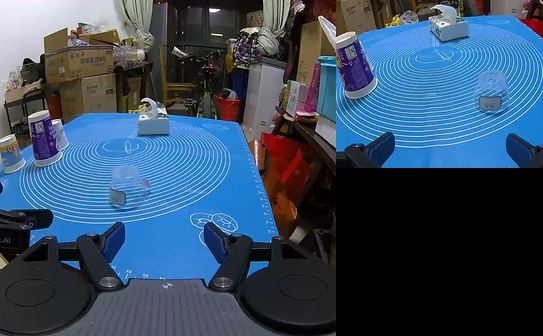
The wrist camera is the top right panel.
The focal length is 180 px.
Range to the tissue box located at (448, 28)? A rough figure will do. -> The depth is 52 cm.
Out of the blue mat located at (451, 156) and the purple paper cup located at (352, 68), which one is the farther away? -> Probably the purple paper cup.
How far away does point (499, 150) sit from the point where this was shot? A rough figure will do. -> I'd estimate 22 cm.
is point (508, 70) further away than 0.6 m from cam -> no
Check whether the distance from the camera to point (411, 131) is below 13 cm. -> no
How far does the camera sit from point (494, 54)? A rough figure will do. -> Maybe 44 cm.
